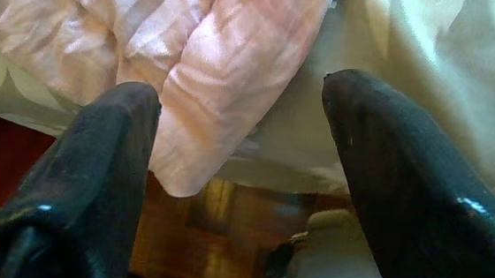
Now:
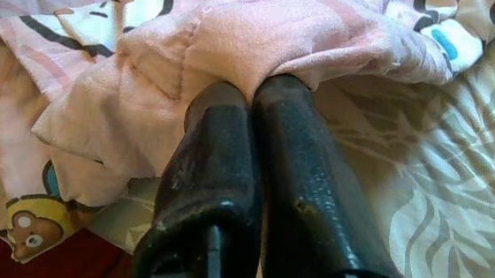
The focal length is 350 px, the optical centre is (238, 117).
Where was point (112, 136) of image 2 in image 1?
moved
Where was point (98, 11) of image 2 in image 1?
out of view
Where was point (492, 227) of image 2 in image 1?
out of view
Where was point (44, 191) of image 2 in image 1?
out of view
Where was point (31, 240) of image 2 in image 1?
out of view
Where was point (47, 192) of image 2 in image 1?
out of view
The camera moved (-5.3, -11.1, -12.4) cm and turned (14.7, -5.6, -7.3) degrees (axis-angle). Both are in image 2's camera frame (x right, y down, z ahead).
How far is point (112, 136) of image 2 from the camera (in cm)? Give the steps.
Same point in image 1: it moved, so can't triangulate
Depth by eye ≈ 13.5 cm
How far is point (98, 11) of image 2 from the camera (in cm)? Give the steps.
Same point in image 1: out of view, so can't triangulate
Depth by eye ≈ 32.5 cm
